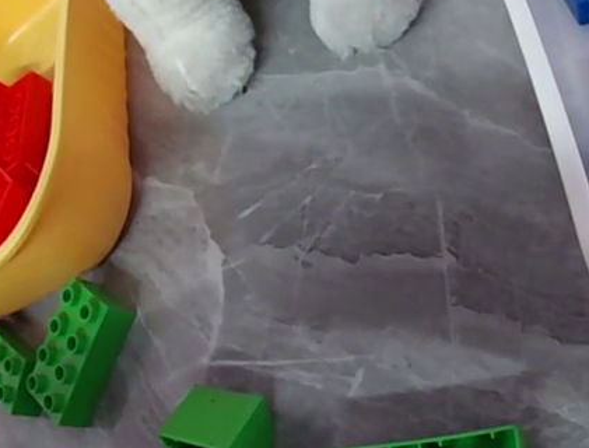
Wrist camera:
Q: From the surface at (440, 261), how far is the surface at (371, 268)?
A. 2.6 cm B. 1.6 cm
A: A.
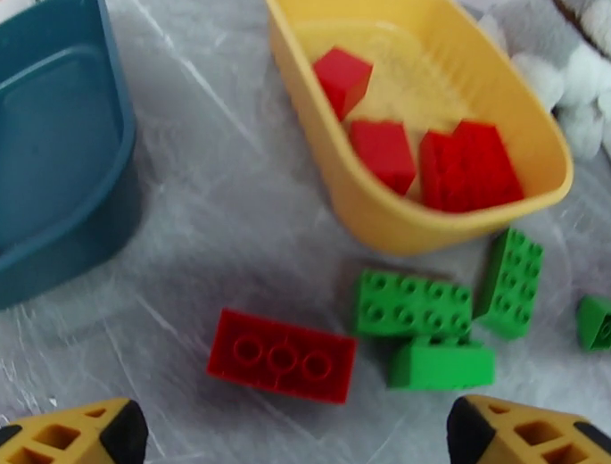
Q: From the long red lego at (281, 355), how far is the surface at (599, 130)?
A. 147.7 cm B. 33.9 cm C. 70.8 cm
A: B.
